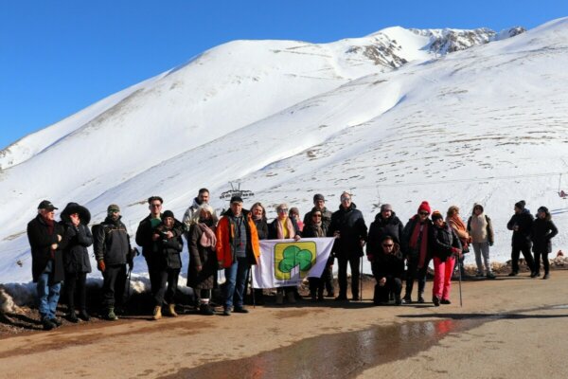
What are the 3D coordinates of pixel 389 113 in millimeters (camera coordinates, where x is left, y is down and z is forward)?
(-11435, -8256, 55781)

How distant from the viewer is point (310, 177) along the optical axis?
3166 cm

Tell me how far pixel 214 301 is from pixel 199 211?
1.92 metres

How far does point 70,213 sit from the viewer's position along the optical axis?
27.8 feet

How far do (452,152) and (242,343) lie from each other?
28.1 metres

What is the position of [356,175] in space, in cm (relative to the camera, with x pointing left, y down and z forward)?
(-422, -80, 3002)

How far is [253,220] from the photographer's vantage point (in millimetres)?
9984

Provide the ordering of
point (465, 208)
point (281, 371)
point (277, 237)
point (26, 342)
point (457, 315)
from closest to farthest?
point (281, 371), point (26, 342), point (457, 315), point (277, 237), point (465, 208)

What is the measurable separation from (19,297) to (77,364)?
3011mm

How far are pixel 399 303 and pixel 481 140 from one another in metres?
27.9

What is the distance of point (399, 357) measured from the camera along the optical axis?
6195mm

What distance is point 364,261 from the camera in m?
16.4

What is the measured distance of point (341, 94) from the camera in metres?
74.7

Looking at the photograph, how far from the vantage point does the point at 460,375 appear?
218 inches

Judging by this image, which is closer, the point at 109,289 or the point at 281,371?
the point at 281,371

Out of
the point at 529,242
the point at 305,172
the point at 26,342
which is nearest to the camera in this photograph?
the point at 26,342

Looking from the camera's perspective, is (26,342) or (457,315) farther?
(457,315)

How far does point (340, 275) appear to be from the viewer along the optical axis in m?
10.6

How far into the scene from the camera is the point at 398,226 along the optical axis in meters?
10.1

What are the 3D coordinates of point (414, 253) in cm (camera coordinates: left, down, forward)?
(-255, 125, 1009)

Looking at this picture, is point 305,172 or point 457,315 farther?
point 305,172

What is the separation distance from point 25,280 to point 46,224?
13910 millimetres

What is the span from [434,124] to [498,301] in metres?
36.5
